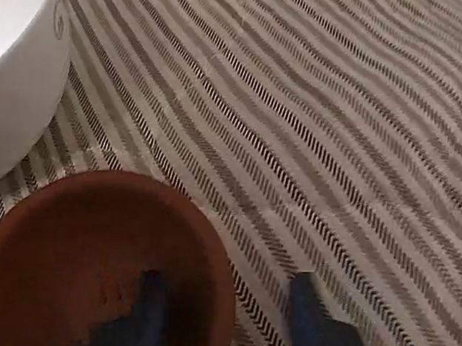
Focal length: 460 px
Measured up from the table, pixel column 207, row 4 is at 0.0 cm.
